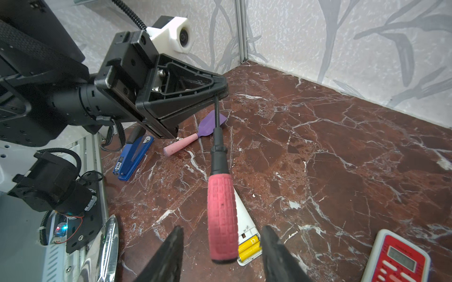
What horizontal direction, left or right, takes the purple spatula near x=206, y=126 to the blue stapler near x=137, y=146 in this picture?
left

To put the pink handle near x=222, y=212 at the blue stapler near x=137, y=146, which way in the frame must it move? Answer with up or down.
up

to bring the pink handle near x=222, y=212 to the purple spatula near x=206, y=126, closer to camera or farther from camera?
farther

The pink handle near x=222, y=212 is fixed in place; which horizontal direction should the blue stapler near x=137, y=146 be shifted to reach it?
right

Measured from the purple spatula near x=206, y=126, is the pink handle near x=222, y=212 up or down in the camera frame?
down

